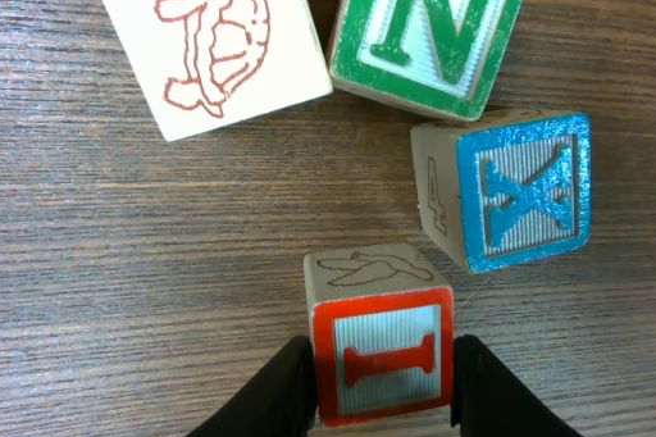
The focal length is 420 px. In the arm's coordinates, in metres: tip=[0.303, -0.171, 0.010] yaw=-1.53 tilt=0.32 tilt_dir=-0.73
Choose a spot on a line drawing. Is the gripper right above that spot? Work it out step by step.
Line drawing: at (368, 268)
Spot straight below the gripper: (384, 357)
Error right in the picture ≈ -0.001 m
Error up in the picture ≈ 0.018 m
Picture right, in the arm's axes = (cos(yaw), sin(yaw)) = (cos(-1.53), sin(-1.53)) = (0.041, -0.999)
Picture up, in the arm's axes = (-sin(yaw), cos(yaw)) = (0.999, 0.041)
Move = error right × picture right + error up × picture up = -0.001 × (0.041, -0.999) + 0.018 × (0.999, 0.041) = (0.018, 0.002) m
New position = tip + move = (0.303, -0.171) + (0.018, 0.002) = (0.321, -0.169) m
Distance to move = √(0.018² + 0.002²) = 0.018 m
Lined up (within 0.02 m)? 0.018 < 0.02, so yes
